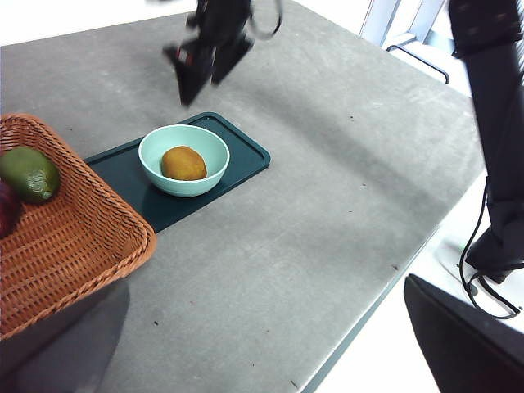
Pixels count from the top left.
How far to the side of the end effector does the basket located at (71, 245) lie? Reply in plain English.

The lateral offset of the basket located at (71, 245) from the gripper fingertips is 9.0in left.

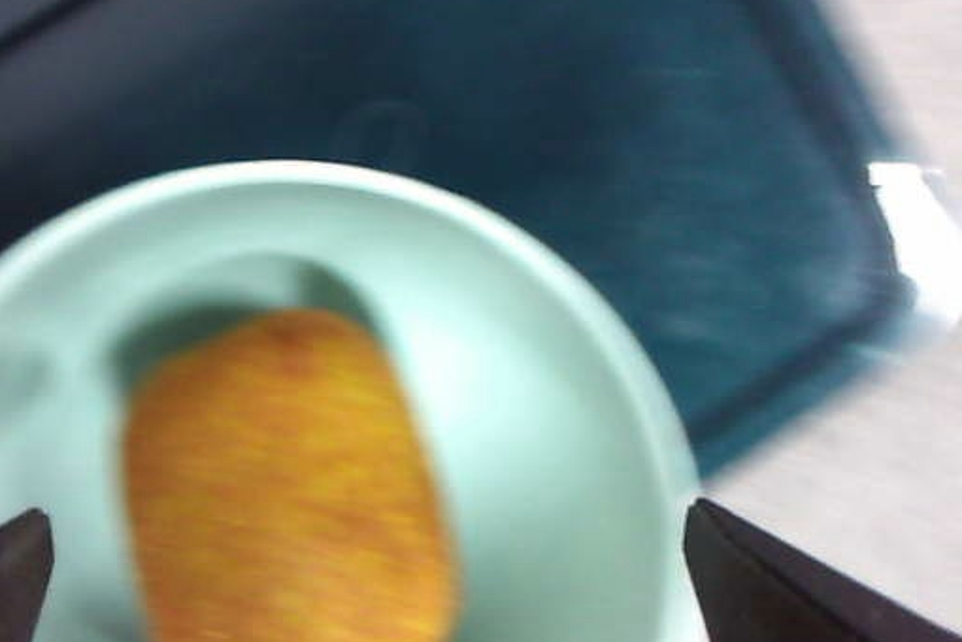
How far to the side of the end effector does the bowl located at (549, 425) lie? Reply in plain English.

The lateral offset of the bowl located at (549, 425) from the gripper fingertips is 1.2in right.

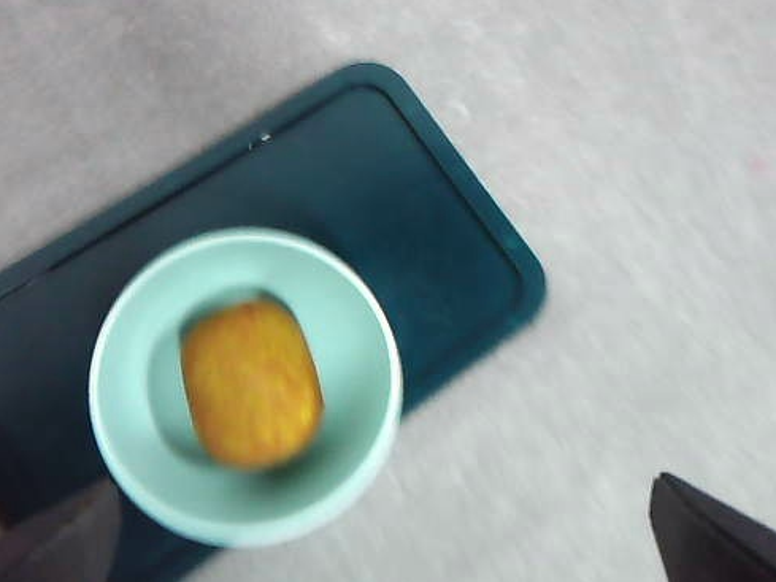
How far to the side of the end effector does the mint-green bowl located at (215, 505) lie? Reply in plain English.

The lateral offset of the mint-green bowl located at (215, 505) from the gripper fingertips is 2.8in left.

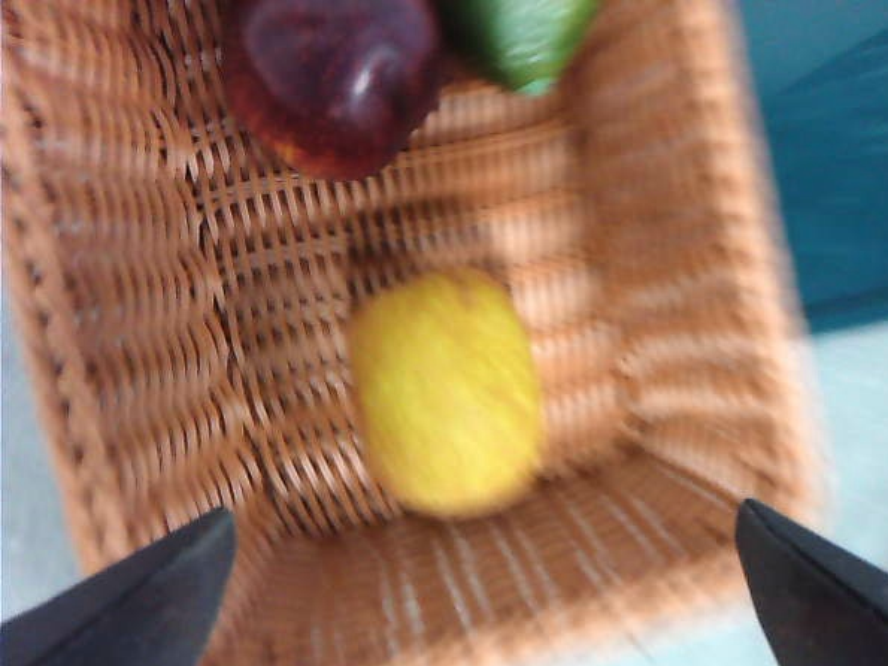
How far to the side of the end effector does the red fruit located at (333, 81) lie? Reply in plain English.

The lateral offset of the red fruit located at (333, 81) from the gripper fingertips is 1.6in left.

